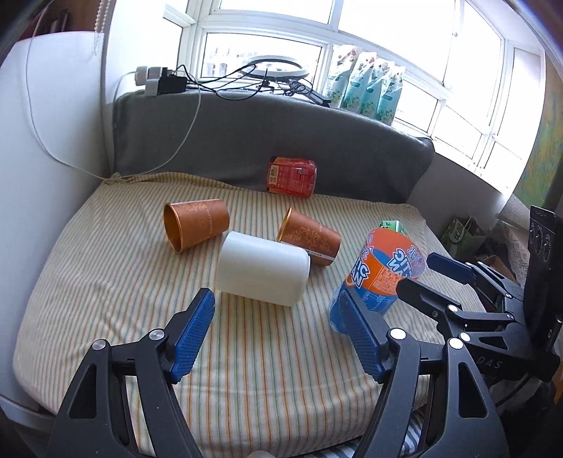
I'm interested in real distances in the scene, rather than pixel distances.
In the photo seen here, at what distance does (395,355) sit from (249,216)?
0.346 metres

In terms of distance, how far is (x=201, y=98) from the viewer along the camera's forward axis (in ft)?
1.189

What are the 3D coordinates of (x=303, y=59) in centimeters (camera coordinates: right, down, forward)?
(14.6, -98.0, 91.3)

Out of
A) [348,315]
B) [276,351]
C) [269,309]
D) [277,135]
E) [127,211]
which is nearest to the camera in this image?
[348,315]

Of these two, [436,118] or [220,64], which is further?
[436,118]

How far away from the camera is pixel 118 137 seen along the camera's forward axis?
379 millimetres

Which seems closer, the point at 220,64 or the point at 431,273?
the point at 431,273

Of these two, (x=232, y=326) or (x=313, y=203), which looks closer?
(x=232, y=326)

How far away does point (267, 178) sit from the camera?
42.4cm

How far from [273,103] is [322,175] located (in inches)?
8.08

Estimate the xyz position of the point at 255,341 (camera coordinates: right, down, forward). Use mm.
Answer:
(-24, 118, 217)

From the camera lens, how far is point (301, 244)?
288 millimetres

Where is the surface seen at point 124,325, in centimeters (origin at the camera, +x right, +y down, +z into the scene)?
(-17.9, 10.6, 19.0)

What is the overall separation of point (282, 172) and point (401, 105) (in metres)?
1.277

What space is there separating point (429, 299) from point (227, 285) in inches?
7.69

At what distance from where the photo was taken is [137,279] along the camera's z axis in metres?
0.241

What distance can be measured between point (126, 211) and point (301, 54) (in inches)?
46.52

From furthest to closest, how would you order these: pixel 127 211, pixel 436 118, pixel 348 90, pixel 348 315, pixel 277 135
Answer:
1. pixel 436 118
2. pixel 348 90
3. pixel 277 135
4. pixel 127 211
5. pixel 348 315

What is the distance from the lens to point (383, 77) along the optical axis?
487 mm

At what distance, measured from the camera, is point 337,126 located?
43.1 centimetres

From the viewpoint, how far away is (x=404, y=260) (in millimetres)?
170

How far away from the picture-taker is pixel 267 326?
0.768 ft

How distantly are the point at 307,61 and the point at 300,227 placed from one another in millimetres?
1158
